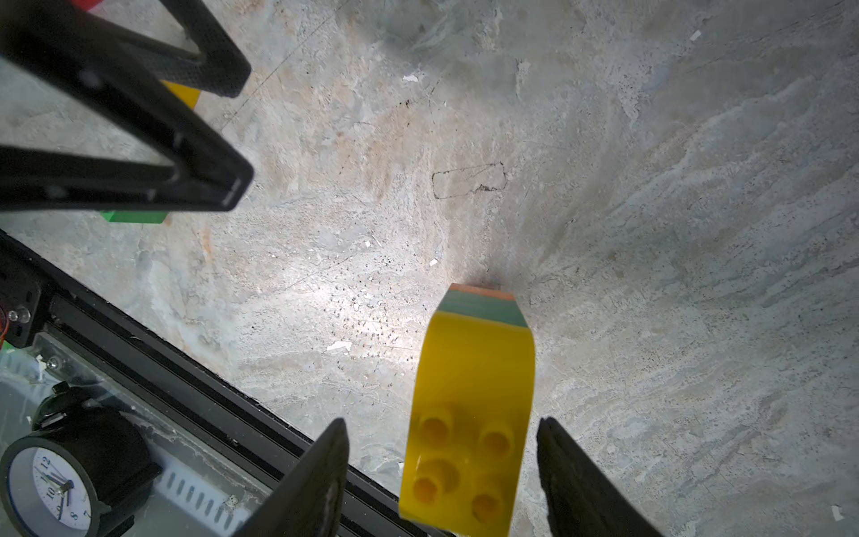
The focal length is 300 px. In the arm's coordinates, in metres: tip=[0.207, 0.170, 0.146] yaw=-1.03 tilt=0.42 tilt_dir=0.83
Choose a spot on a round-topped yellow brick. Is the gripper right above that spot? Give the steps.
Round-topped yellow brick: at (471, 395)
Going straight down, the gripper lands at: (439, 437)
Offset right in the image ≈ 0.010 m
Offset up in the image ≈ 0.017 m
Image right, in the arm's axes = (cos(yaw), sin(yaw)) = (cos(-1.03), sin(-1.03)) = (0.515, -0.857)
Image up, in the arm's axes = (-sin(yaw), cos(yaw)) = (0.857, 0.515)
Move = offset right × image right + offset up × image up = 0.010 × (0.515, -0.857) + 0.017 × (0.857, 0.515) = (0.020, 0.000) m
New position = tip + move = (0.207, 0.170) + (0.020, 0.000) = (0.227, 0.170) m
Distance to move = √(0.020² + 0.000²) = 0.02000 m
Lined up (within 0.02 m)? 0.02000 ≥ 0.02, so no
